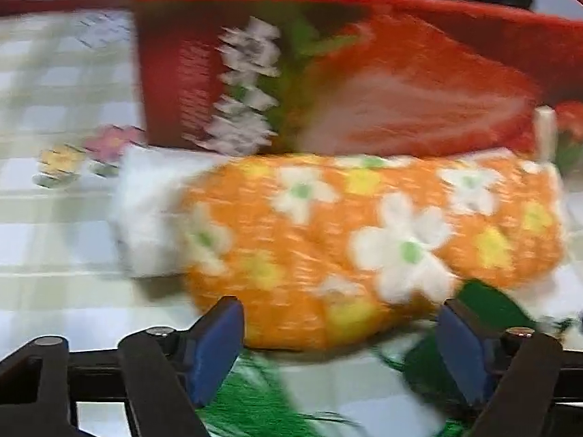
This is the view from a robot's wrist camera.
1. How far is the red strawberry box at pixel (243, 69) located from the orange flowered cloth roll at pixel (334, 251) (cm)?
approx. 10.3 cm
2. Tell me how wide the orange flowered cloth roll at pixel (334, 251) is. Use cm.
approx. 8.8 cm
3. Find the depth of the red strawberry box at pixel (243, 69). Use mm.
approx. 255 mm
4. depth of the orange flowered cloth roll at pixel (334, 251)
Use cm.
approx. 23.4 cm
